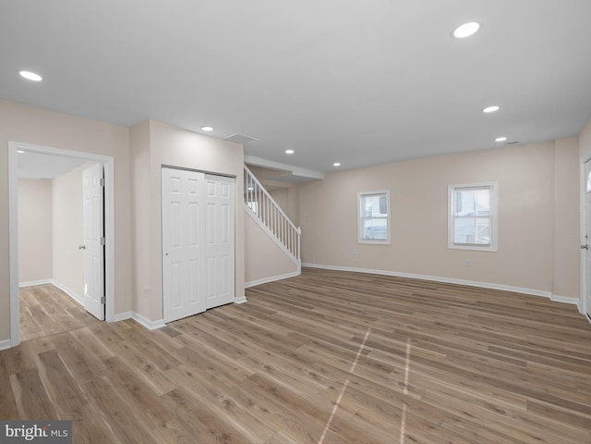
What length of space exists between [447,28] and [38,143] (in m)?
4.20

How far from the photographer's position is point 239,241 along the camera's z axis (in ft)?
15.4

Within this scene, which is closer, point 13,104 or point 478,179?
point 13,104

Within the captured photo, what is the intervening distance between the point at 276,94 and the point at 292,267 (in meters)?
4.59

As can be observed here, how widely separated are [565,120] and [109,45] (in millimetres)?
5345

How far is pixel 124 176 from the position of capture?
380cm

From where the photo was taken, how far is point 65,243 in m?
5.45

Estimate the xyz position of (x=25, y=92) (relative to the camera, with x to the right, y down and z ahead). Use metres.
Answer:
(-2.71, -1.30, 2.72)

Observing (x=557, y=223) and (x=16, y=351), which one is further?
(x=557, y=223)

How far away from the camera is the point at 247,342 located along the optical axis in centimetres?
308

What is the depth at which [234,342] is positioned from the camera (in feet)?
10.1

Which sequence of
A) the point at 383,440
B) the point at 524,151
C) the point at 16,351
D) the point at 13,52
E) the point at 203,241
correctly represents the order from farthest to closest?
1. the point at 524,151
2. the point at 203,241
3. the point at 16,351
4. the point at 13,52
5. the point at 383,440

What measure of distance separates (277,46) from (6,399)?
3.43 m

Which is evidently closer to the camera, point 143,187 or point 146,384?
point 146,384

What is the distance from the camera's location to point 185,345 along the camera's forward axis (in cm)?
302

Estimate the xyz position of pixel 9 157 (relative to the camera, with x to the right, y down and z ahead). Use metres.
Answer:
(-3.08, -0.69, 2.92)

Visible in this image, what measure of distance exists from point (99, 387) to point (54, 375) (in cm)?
56

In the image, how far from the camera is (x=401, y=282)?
588 cm

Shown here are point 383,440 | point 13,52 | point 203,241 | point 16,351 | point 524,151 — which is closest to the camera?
point 383,440

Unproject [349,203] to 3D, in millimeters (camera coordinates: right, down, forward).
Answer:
(1456, -485, 7305)

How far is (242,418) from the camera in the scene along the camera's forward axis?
1.90m

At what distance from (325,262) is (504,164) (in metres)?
4.68

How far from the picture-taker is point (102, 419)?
1.90 m
